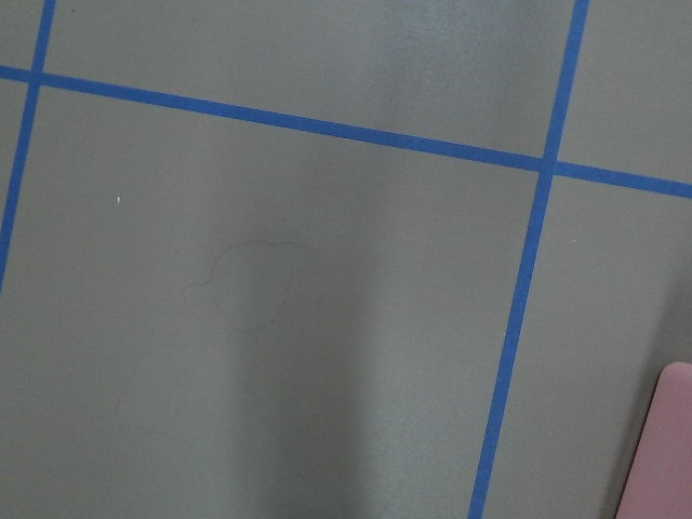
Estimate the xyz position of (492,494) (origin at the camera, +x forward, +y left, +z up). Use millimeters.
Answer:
(363, -105, -172)

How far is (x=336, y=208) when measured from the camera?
372 mm

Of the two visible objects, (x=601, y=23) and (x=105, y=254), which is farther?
(x=105, y=254)

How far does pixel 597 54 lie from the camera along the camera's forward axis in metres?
0.353

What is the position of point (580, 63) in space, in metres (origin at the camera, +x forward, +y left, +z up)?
(0.354, -0.165, 0.138)

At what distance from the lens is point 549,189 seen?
357 mm

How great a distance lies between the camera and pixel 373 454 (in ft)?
1.217

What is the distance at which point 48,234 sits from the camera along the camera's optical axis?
1.289 feet

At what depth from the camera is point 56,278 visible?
15.45 inches

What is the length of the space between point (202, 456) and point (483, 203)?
28.5cm

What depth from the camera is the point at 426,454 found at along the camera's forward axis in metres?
0.367

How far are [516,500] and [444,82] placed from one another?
12.08 inches

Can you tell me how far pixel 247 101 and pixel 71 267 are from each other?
0.189m

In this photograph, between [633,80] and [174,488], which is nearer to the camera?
[633,80]

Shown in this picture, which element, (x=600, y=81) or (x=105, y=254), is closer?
(x=600, y=81)

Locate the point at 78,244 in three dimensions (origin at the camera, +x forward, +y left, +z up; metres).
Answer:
(0.391, 0.210, 0.010)

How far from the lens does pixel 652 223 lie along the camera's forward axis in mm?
350

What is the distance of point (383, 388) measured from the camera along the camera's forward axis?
370 millimetres

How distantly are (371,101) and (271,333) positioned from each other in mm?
188

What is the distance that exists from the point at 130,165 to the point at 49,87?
0.302 feet

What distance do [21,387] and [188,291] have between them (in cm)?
15.9
